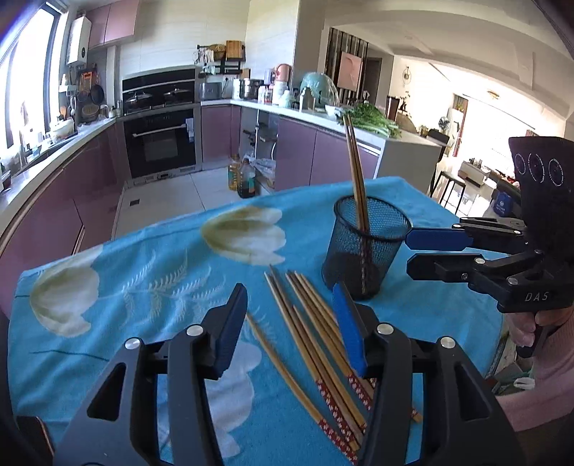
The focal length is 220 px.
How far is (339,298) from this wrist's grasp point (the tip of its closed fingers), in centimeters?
3.4

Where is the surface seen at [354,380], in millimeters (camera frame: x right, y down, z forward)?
(60, 137, 164)

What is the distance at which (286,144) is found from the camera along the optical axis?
1345 millimetres

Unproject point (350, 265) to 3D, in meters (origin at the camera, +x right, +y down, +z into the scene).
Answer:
(0.066, 0.036, 0.231)

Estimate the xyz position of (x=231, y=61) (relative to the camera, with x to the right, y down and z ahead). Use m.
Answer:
(-0.718, -2.111, 2.072)

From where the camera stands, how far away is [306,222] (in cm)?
36.3

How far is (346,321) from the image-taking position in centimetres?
9.3

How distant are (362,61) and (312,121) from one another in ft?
11.031

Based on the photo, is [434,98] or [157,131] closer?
[157,131]

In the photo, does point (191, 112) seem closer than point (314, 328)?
No

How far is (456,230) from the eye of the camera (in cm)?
14.0

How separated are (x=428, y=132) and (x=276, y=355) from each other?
9.524ft

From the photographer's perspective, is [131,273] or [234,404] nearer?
[234,404]

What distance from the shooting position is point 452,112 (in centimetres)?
402.1

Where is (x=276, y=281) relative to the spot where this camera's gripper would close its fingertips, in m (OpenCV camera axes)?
(-0.015, 0.025, 0.131)

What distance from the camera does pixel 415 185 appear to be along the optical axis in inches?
39.43

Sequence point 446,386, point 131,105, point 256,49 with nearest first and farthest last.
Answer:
point 446,386 < point 131,105 < point 256,49

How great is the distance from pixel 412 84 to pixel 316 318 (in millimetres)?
5417

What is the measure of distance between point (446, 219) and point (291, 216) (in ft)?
1.253

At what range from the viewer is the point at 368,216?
25.0cm

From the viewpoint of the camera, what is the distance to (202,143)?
6.923ft

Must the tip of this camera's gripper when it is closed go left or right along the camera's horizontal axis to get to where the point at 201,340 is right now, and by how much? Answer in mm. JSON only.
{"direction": "left", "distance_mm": 33}

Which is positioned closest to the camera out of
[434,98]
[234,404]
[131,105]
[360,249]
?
[234,404]

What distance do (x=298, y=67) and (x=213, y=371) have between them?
6.643 feet

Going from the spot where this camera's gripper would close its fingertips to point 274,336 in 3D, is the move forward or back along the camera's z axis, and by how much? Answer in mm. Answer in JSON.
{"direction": "forward", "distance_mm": 73}

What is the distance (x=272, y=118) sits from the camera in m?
1.500

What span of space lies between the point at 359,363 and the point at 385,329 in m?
0.017
